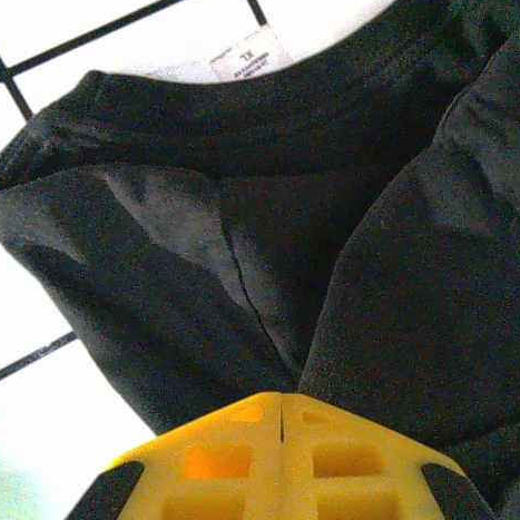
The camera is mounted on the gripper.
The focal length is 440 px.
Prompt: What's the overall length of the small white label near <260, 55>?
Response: 1.1 inches.

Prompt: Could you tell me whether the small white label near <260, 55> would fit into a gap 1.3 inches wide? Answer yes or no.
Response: Yes.

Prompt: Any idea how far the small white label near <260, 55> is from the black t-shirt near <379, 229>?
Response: 3.4 inches.

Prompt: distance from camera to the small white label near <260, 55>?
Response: 7.1 inches.

